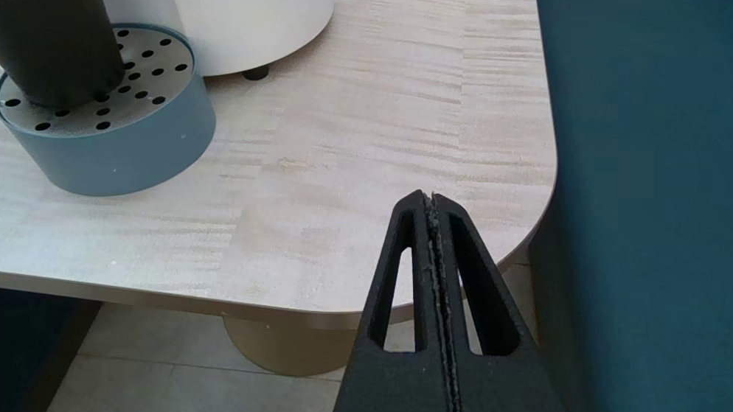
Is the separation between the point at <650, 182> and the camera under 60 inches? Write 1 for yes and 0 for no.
1
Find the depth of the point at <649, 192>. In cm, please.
Roughly 70.0 centimetres
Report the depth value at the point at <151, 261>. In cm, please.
Roughly 26.9 centimetres
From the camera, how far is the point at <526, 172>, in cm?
Roughly 31.6 centimetres
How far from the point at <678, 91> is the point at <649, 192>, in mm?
Roughly 276 millimetres
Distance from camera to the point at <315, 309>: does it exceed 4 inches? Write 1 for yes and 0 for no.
1
